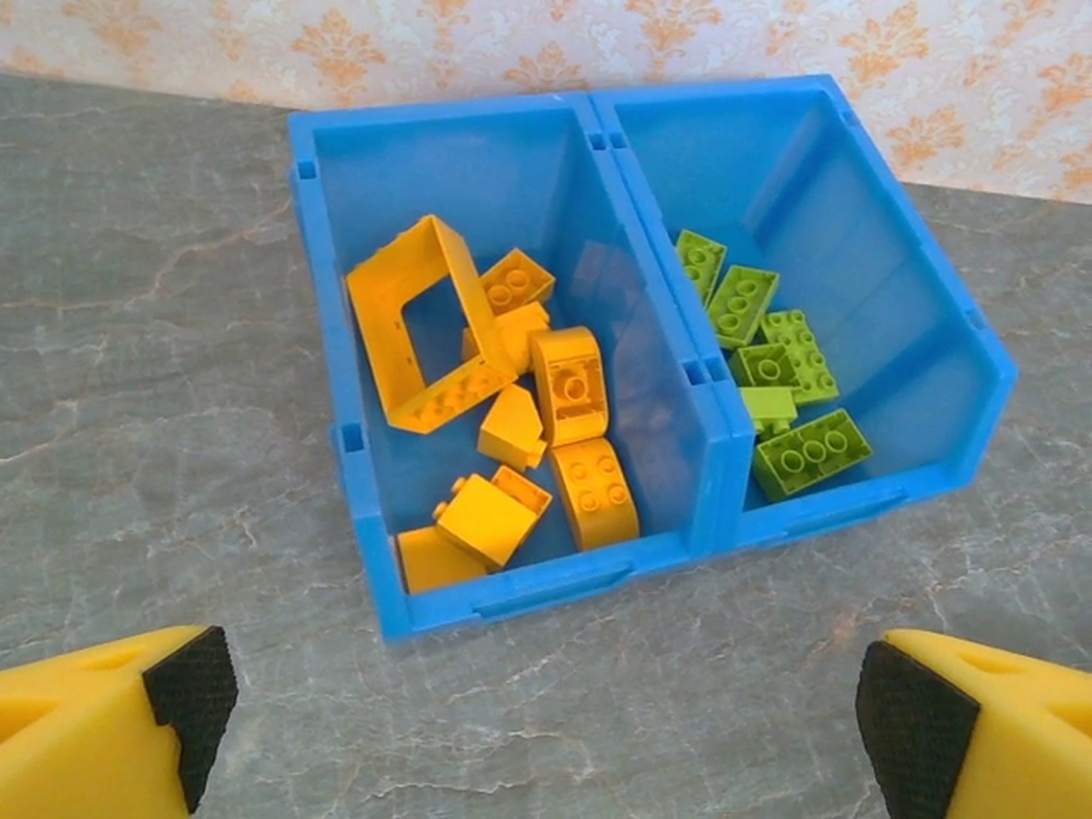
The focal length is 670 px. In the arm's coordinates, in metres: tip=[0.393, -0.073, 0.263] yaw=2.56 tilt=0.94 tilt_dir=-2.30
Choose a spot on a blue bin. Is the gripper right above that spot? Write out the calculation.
Blue bin: at (582, 180)
Spot straight below the gripper: (452, 724)
Gap right in the image ≈ 0.048 m
Gap up in the image ≈ 0.254 m
Image right, in the arm's axes = (cos(yaw), sin(yaw)) = (cos(2.56), sin(2.56)) = (-0.836, 0.549)
Image up, in the arm's axes = (-sin(yaw), cos(yaw)) = (-0.549, -0.836)
Move = gap right × image right + gap up × image up = 0.048 × (-0.836, 0.549) + 0.254 × (-0.549, -0.836) = (-0.180, -0.186) m
Goal = tip + move = (0.393, -0.073) + (-0.180, -0.186) = (0.213, -0.259) m
Length of the move = √((-0.180)² + (-0.186)²) = 0.259 m
Lined up (within 0.02 m)? 0.259 ≥ 0.02, so no
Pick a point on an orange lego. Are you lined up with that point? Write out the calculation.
Orange lego: at (567, 362)
Spot straight below the gripper: (452, 724)
Gap right in the image ≈ 0.049 m
Gap up in the image ≈ 0.172 m
Image right, in the arm's axes = (cos(yaw), sin(yaw)) = (cos(2.56), sin(2.56)) = (-0.836, 0.549)
Image up, in the arm's axes = (-sin(yaw), cos(yaw)) = (-0.549, -0.836)
Move = gap right × image right + gap up × image up = 0.049 × (-0.836, 0.549) + 0.172 × (-0.549, -0.836) = (-0.135, -0.117) m
Goal = tip + move = (0.393, -0.073) + (-0.135, -0.117) = (0.258, -0.190) m
Length of the move = √((-0.135)² + (-0.117)²) = 0.179 m
Lined up (within 0.02 m)? 0.179 ≥ 0.02, so no
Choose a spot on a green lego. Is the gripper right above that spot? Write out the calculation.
Green lego: at (797, 459)
Spot straight below the gripper: (452, 724)
Gap right in the image ≈ 0.184 m
Gap up in the image ≈ 0.134 m
Image right, in the arm's axes = (cos(yaw), sin(yaw)) = (cos(2.56), sin(2.56)) = (-0.836, 0.549)
Image up, in the arm's axes = (-sin(yaw), cos(yaw)) = (-0.549, -0.836)
Move = gap right × image right + gap up × image up = 0.184 × (-0.836, 0.549) + 0.134 × (-0.549, -0.836) = (-0.227, -0.011) m
Goal = tip + move = (0.393, -0.073) + (-0.227, -0.011) = (0.166, -0.084) m
Length of the move = √((-0.227)² + (-0.011)²) = 0.227 m
Lined up (within 0.02 m)? 0.227 ≥ 0.02, so no
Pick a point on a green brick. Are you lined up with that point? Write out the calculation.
Green brick: at (782, 328)
Spot straight below the gripper: (452, 724)
Gap right in the image ≈ 0.195 m
Gap up in the image ≈ 0.229 m
Image right, in the arm's axes = (cos(yaw), sin(yaw)) = (cos(2.56), sin(2.56)) = (-0.836, 0.549)
Image up, in the arm's axes = (-sin(yaw), cos(yaw)) = (-0.549, -0.836)
Move = gap right × image right + gap up × image up = 0.195 × (-0.836, 0.549) + 0.229 × (-0.549, -0.836) = (-0.289, -0.084) m
Goal = tip + move = (0.393, -0.073) + (-0.289, -0.084) = (0.104, -0.157) m
Length of the move = √((-0.289)² + (-0.084)²) = 0.301 m
Lined up (within 0.02 m)? 0.301 ≥ 0.02, so no
